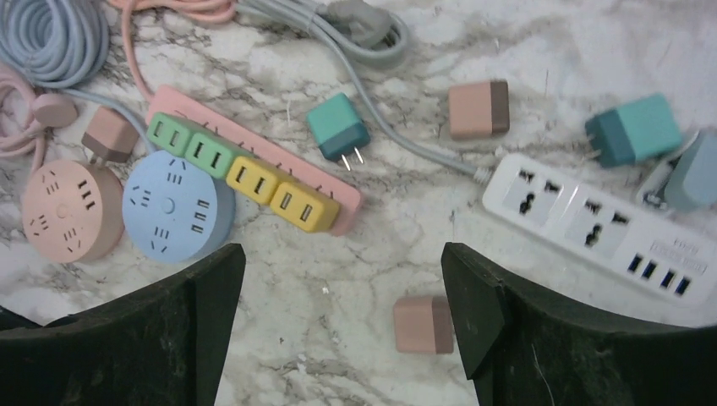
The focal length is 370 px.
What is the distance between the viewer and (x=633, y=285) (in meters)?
0.276

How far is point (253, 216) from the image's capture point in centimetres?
35.4

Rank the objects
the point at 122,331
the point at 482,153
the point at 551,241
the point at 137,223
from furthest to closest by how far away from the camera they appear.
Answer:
the point at 137,223, the point at 482,153, the point at 551,241, the point at 122,331

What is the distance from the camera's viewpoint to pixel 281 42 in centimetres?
35.0

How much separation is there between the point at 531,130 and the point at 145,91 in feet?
1.242

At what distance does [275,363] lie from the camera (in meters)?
0.347

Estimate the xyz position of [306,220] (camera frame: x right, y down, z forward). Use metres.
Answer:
(-0.039, 0.011, 0.264)

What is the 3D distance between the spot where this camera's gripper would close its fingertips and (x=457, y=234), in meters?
0.182

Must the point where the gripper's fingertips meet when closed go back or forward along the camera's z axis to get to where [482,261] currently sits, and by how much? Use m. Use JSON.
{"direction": "back", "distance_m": 0.030}

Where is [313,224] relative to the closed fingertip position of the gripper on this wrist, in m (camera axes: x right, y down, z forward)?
(-0.027, -0.005, 0.114)

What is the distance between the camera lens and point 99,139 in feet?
1.205

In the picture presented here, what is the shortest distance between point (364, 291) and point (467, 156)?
0.147 m

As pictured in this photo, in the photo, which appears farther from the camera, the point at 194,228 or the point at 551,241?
the point at 194,228

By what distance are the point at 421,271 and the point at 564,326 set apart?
0.827ft

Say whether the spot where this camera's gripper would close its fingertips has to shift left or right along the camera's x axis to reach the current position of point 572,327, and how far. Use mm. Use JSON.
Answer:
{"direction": "right", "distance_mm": 44}

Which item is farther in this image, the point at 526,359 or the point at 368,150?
the point at 368,150

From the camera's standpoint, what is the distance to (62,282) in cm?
41.1

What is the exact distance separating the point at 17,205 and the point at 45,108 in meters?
0.138

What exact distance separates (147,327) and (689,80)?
0.368 meters

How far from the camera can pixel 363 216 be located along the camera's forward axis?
12.90 inches

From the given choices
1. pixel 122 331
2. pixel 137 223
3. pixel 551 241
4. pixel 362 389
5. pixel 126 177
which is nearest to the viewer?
pixel 122 331

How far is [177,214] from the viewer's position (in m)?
0.341

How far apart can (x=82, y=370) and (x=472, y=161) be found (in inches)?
11.42

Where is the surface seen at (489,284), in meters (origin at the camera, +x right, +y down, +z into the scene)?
(0.035, 0.022, 0.100)

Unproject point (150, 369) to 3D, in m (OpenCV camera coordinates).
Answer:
(-0.047, 0.036, 0.080)

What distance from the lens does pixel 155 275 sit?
38.1 centimetres

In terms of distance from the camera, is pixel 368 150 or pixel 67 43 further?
pixel 67 43
